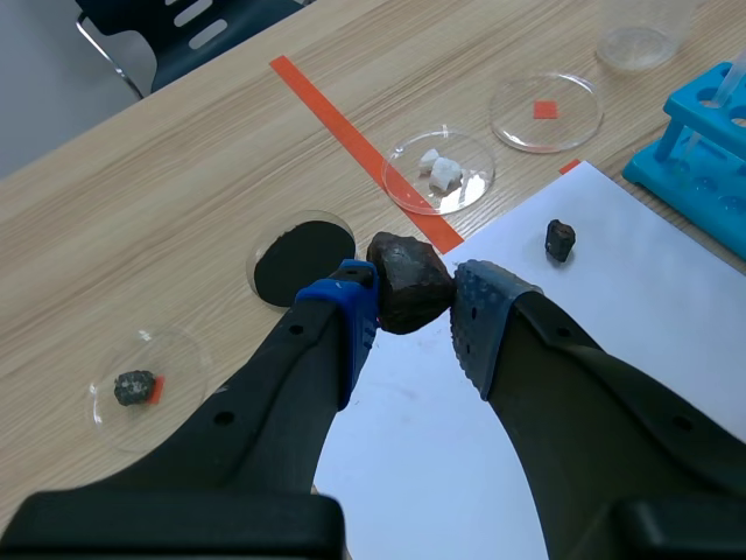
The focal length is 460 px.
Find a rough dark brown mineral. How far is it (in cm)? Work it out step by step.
Position in the image: (417, 288)
Edges: (403, 237), (422, 326)
Span in pixels = √((422 − 403)² + (326 − 237)²) = 91 px
Real span ≈ 2.9 cm
Distance = focal length × real span / span in pixels = 460 × 2.9 / 91 = 14.7 cm
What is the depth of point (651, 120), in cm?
36.6
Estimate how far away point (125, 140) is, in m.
0.491
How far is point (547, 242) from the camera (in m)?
0.320
